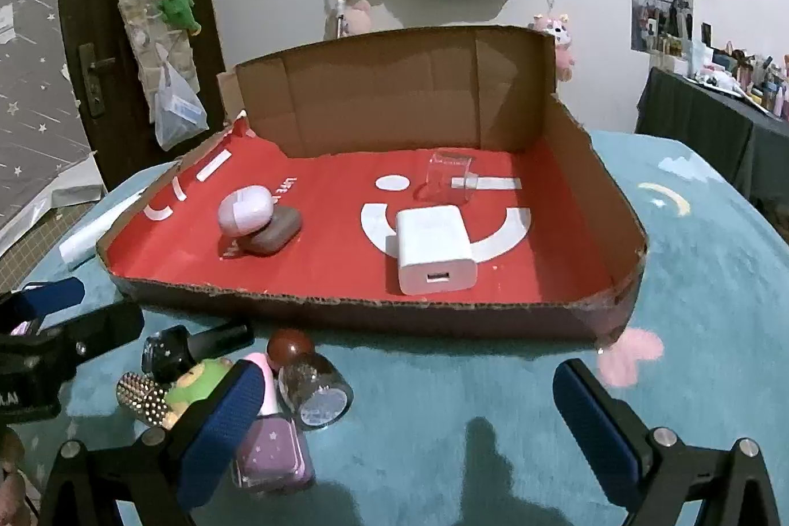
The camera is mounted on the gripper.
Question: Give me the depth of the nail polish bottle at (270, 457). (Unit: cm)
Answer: 12.3 cm

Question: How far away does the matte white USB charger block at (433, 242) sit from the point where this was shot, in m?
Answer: 0.208 m

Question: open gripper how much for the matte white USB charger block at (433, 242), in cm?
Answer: 4.3 cm

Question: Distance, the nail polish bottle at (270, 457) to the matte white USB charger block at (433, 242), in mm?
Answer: 146 mm

